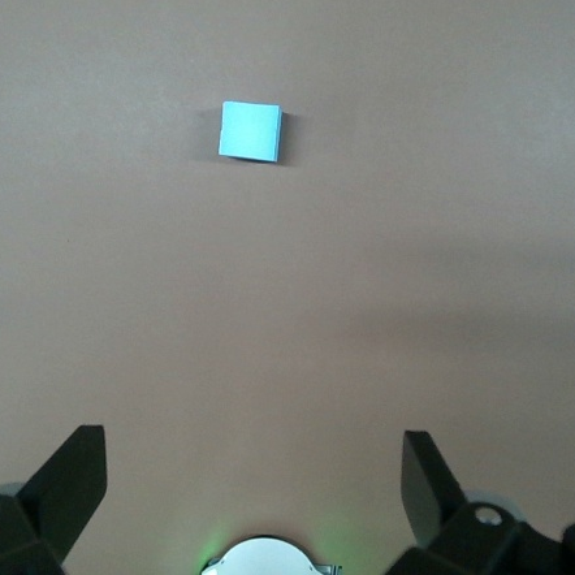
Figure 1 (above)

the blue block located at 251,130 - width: 7.0 cm
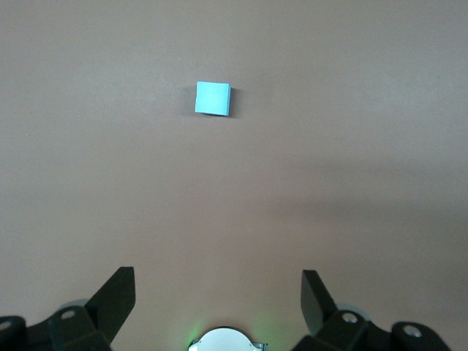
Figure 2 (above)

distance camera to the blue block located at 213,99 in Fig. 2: 54.1 cm
